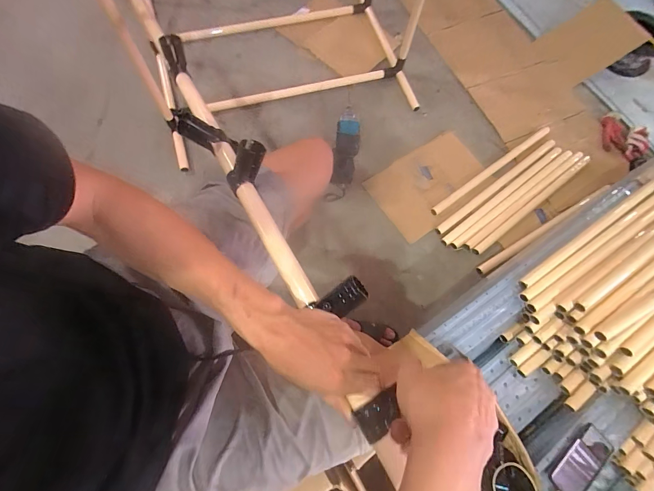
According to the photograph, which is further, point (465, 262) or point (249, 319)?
point (465, 262)

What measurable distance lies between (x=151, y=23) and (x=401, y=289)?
0.88 meters

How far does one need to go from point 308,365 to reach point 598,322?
30.30 inches

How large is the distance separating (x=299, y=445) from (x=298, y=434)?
0.01m

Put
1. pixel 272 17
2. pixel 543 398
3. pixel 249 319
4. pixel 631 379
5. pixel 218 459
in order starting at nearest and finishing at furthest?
pixel 249 319, pixel 218 459, pixel 631 379, pixel 543 398, pixel 272 17

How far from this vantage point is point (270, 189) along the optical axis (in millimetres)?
466

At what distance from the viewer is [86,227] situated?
1.070 ft

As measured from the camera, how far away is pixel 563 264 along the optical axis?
823 millimetres

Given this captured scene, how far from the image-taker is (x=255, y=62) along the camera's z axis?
114.0 cm

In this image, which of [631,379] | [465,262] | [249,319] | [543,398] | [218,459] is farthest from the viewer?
[465,262]

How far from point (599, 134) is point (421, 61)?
0.71 m

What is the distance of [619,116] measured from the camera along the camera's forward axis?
46.60 inches

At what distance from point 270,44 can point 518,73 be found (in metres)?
0.96

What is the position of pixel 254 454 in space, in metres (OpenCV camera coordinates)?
(-0.086, 0.246, 0.373)

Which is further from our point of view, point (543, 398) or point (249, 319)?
point (543, 398)

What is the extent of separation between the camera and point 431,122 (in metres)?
1.15

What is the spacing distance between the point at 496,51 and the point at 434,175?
639mm

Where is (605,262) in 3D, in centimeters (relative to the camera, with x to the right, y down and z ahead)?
(72.1, 4.4, 81.7)

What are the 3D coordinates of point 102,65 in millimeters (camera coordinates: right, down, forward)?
(-817, -657, 1152)

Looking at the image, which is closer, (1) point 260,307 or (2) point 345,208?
(1) point 260,307

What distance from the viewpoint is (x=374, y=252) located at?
3.225 ft

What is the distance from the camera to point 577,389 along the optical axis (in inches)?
30.44

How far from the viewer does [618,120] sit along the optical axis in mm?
1178
